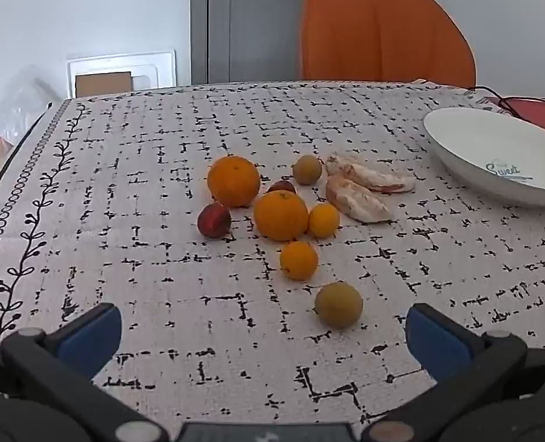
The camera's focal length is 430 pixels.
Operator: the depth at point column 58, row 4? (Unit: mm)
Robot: 1455mm
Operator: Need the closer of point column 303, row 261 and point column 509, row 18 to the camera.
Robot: point column 303, row 261
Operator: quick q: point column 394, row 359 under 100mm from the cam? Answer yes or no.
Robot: no
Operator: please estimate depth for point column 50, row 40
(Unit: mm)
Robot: 1525mm
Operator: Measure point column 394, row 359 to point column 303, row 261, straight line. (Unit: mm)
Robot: 86mm
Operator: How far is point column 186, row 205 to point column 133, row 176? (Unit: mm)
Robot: 68mm
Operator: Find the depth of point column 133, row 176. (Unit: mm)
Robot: 377mm
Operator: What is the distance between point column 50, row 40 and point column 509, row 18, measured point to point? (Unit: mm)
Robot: 1730mm
